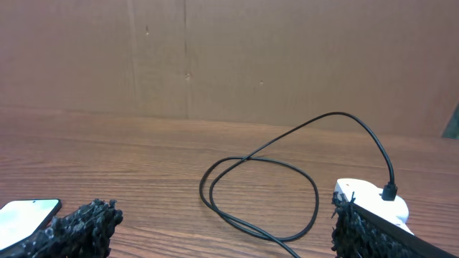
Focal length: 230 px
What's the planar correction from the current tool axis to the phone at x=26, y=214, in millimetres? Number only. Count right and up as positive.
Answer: [-278, -169]
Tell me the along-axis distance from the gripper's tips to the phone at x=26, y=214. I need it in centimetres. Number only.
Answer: 16.5
